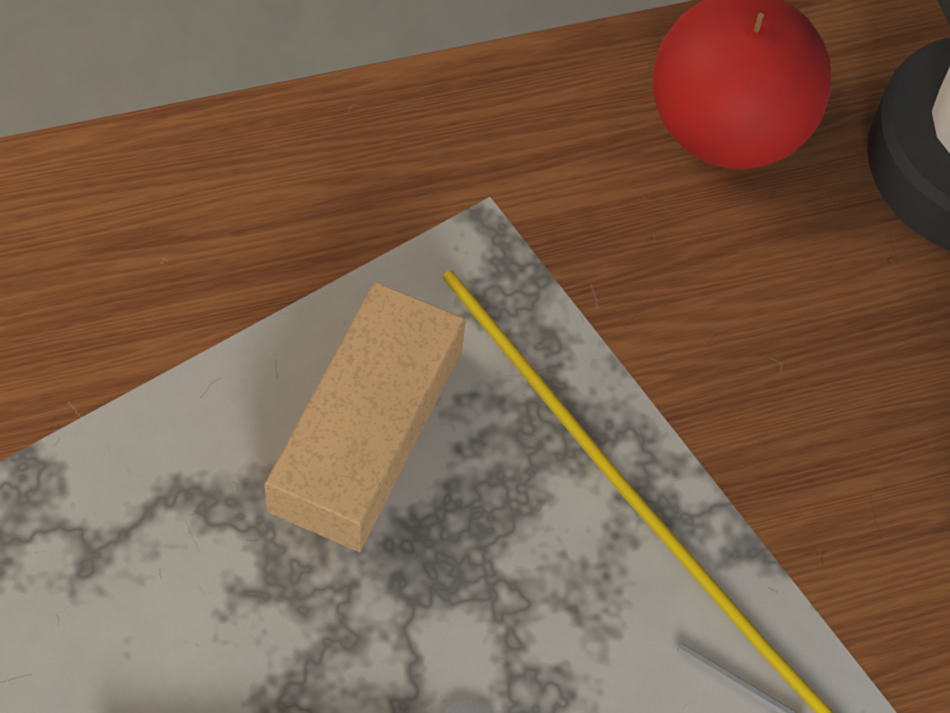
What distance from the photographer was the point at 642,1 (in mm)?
1890

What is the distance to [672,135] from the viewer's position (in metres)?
0.894

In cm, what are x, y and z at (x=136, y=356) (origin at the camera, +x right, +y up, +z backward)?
(-14.7, 0.0, -85.2)

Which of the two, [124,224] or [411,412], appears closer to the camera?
[411,412]

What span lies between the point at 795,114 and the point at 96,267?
317 millimetres

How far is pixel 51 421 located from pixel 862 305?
0.363m

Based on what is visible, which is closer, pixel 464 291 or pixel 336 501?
pixel 336 501

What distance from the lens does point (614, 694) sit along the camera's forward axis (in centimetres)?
79.1

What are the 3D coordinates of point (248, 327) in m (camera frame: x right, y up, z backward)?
(-0.099, 0.013, -0.862)

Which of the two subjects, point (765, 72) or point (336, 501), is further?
point (765, 72)

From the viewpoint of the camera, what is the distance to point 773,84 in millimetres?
857

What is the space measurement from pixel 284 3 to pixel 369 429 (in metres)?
1.126

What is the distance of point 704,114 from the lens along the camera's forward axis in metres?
0.866

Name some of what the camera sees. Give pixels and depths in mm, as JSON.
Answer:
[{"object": "box", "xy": [365, 417], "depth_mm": 811}]

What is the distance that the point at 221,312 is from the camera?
0.865 metres

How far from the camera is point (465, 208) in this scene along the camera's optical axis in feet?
2.946

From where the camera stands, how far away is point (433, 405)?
846 mm

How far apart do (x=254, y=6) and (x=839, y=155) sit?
103.9cm
